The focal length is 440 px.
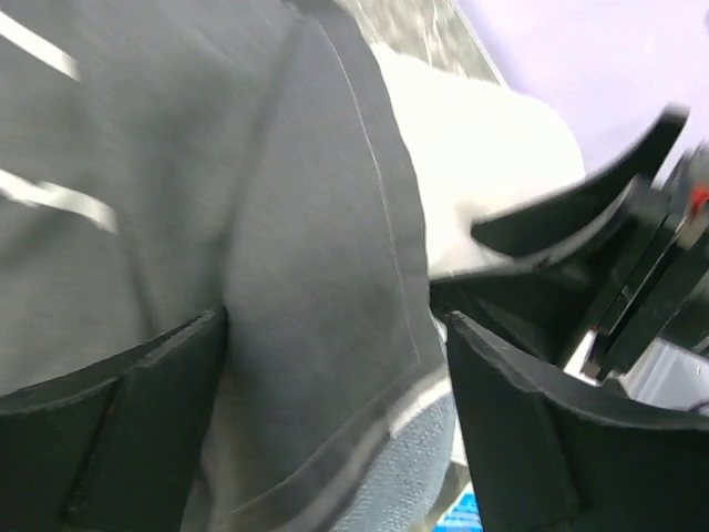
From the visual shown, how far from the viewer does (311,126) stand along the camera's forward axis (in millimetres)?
175

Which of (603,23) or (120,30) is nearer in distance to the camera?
(120,30)

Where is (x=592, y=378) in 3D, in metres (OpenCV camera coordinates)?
(0.105, 0.048, 0.188)

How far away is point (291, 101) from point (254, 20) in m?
0.043

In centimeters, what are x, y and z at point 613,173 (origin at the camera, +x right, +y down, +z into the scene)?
(12.8, -4.7, 21.1)

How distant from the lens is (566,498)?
64 mm

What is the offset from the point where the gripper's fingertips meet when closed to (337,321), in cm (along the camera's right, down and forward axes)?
(0.0, 0.1, 0.7)

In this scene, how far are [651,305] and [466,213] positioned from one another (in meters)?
0.128

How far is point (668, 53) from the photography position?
1.625ft

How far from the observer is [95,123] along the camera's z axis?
0.141m

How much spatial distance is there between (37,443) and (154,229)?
0.095 m

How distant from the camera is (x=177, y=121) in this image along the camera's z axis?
0.154 meters

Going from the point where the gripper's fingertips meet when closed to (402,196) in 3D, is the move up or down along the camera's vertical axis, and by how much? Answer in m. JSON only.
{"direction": "up", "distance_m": 0.049}

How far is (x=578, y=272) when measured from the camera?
6.17 inches

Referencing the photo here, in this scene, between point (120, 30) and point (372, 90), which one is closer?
point (120, 30)

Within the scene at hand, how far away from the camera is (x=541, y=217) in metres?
0.243

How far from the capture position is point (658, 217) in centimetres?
13.2

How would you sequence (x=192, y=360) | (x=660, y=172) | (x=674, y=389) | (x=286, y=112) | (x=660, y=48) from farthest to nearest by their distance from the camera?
(x=674, y=389), (x=660, y=48), (x=660, y=172), (x=286, y=112), (x=192, y=360)

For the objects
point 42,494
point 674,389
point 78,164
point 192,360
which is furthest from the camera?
point 674,389

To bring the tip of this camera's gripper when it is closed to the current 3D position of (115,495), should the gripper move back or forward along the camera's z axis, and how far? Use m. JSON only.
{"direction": "back", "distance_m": 0.069}

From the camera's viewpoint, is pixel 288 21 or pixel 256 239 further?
pixel 288 21

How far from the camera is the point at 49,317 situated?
0.128 m

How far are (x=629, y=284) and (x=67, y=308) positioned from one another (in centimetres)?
18.4

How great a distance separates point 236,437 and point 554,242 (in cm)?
19.7

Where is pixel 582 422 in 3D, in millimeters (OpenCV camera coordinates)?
(32, 22, 60)

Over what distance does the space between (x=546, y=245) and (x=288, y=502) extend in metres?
0.194

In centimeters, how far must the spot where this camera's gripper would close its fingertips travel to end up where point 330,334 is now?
0.8
